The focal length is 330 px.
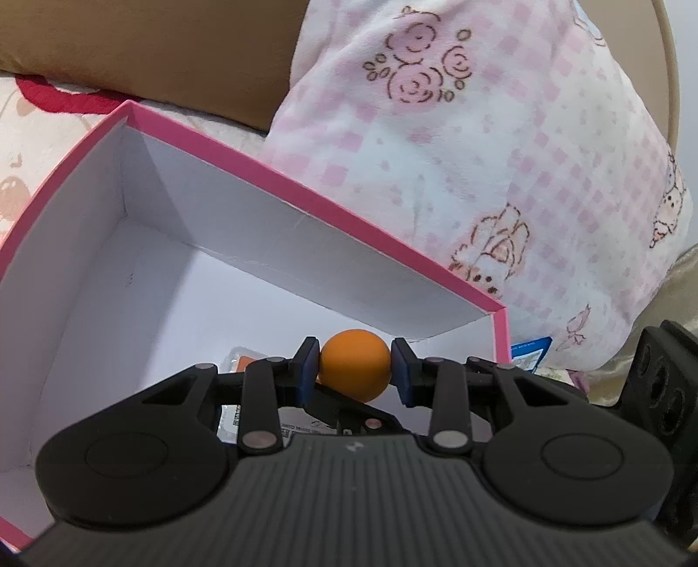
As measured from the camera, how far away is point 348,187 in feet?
0.682

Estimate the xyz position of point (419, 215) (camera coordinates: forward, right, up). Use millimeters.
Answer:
(229, 48, 39)

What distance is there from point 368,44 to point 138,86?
209 mm

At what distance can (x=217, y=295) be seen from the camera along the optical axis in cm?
22.1

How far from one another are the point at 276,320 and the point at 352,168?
124 millimetres

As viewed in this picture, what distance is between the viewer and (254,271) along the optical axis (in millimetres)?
240

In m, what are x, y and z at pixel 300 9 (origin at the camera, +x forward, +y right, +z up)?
(0.183, -0.039, 0.193)

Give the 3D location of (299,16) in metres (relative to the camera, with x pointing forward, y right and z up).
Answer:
(0.187, -0.040, 0.188)

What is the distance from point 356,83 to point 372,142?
0.144ft

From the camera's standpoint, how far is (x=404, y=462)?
0.053 metres

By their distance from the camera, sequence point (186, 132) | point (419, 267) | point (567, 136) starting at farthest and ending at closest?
point (567, 136) → point (419, 267) → point (186, 132)

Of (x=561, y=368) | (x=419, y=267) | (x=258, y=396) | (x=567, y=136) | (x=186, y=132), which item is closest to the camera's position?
(x=258, y=396)

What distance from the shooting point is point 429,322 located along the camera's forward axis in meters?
0.263

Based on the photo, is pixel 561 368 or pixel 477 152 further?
pixel 561 368

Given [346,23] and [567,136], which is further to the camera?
[567,136]

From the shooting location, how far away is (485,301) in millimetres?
224

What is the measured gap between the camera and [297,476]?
0.164 ft

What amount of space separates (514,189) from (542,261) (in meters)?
0.091

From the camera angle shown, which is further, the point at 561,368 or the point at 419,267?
the point at 561,368

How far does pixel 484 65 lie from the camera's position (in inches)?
7.24

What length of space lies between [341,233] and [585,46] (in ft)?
0.935

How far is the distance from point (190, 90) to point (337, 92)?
13.9 centimetres

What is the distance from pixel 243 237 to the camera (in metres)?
0.204
